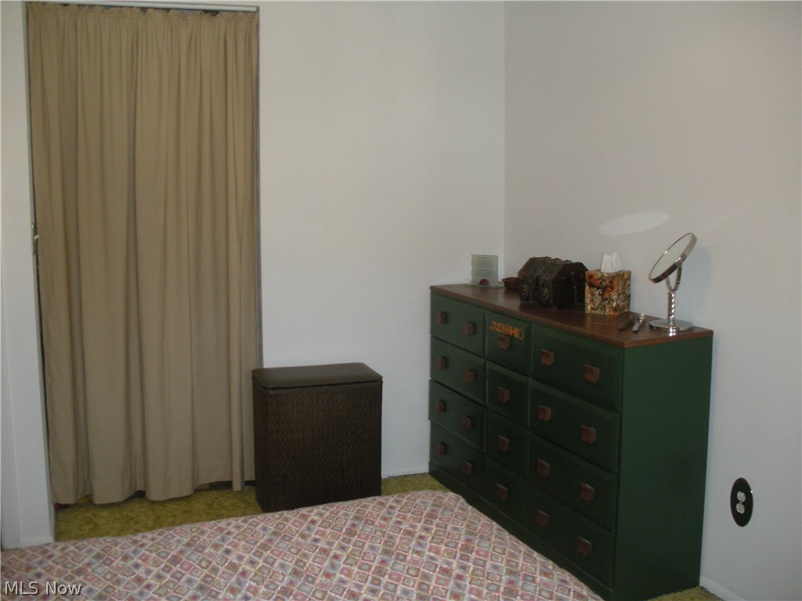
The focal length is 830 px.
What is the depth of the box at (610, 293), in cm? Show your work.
Opposite edges: (584, 292), (631, 292)
Real size ≈ 16.9 cm
Size in the image = 631 - 584 = 47 px
Distance = focal length · real size / size in the image = 830 · 16.9 / 47 = 298.4 cm
